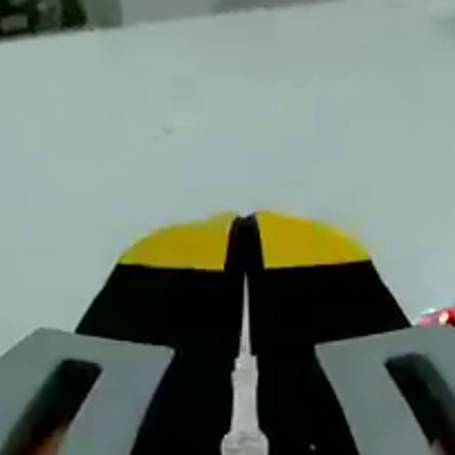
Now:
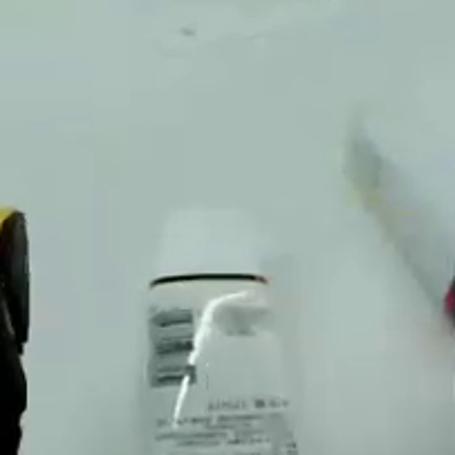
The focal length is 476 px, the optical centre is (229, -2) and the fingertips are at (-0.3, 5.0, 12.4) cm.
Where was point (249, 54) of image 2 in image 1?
[225, 152]
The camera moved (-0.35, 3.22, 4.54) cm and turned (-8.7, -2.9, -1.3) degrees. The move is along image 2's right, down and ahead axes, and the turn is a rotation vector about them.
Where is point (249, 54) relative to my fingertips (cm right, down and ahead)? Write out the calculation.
In image 1: (225, 152)
Lens distortion: too large to triangulate
Estimated depth ≈ 39.0 cm
Right of the camera = (x - centre x) × depth / focal length = (249 - 229) × 39.0 / 476 = 1.6 cm
Down from the camera = (y - centre y) × depth / focal length = (54 - (-2)) × 39.0 / 476 = 4.6 cm
From the fingertips = (right, down, depth) - fingertips = (1.6, 4.6, 39.0) - (-0.3, 5.0, 12.4) = (1.9, -0.4, 26.6) cm
Between the fingers? no
